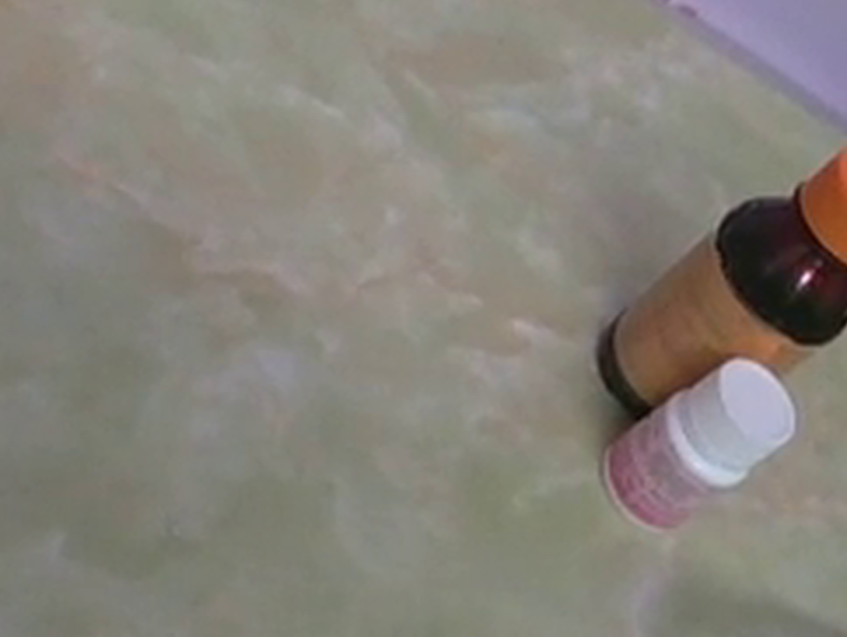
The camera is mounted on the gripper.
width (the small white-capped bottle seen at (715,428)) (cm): 2.7
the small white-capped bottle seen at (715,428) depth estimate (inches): 13.8
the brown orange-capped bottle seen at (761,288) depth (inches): 14.1
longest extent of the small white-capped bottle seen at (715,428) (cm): 5.5
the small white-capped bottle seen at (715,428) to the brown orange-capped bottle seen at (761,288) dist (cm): 3.8
